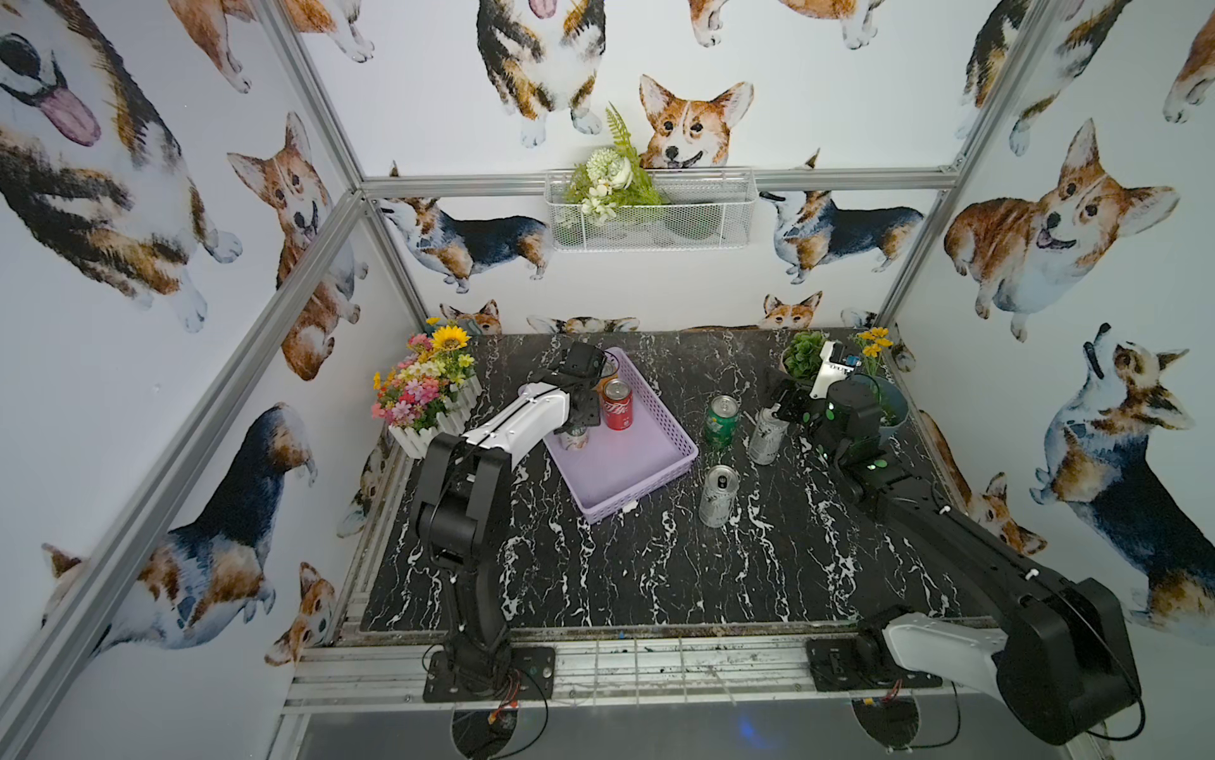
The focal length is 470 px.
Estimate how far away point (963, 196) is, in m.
0.958
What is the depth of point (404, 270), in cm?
108.5
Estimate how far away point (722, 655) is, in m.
0.773
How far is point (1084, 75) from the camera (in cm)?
71.2
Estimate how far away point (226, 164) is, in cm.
65.0
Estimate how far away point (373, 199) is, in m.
0.956
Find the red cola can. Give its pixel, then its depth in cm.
(618, 393), 97.5 cm
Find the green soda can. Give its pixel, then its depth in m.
(721, 424), 0.955 m
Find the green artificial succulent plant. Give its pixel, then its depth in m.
(803, 356), 0.998 m
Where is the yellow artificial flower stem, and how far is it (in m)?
(872, 341), 0.964 m
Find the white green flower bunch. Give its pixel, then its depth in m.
(612, 178), 0.792 m
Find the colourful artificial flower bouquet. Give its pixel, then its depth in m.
(413, 394), 0.893 m
